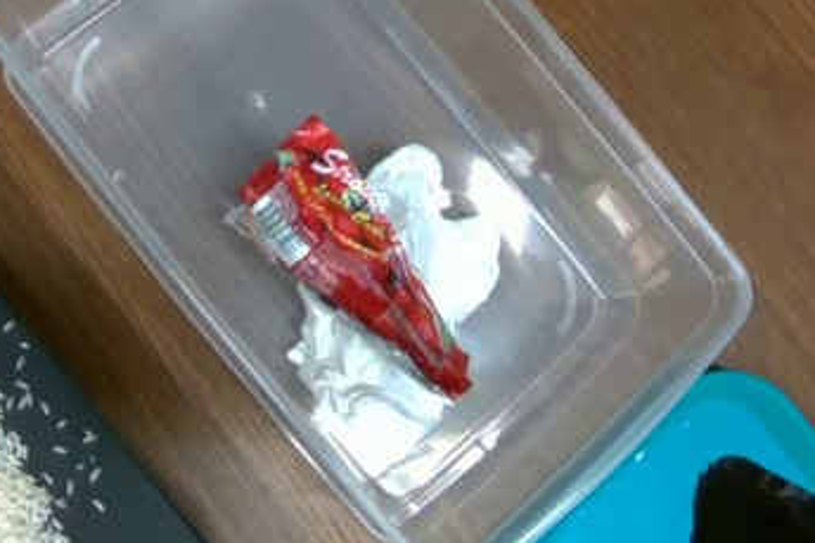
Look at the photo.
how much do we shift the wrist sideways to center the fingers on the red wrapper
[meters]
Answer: Right by 0.014 m
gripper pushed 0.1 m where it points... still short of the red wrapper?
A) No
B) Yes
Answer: B
